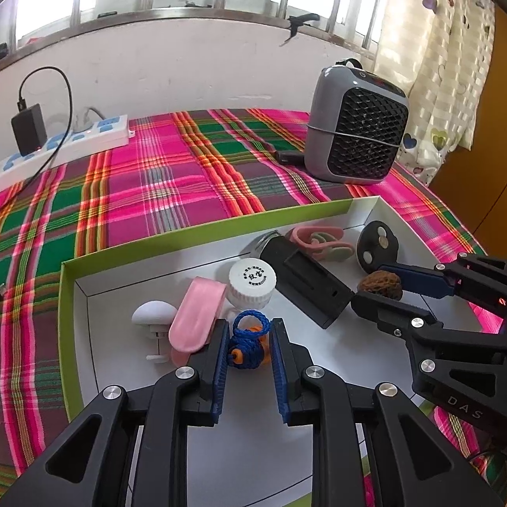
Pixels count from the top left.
To move the view from the pink clip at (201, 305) over to the walnut, should the frame pan left or right? Right
Once the photo is flipped left to right, which side of the frame holds the walnut, right or left? Left
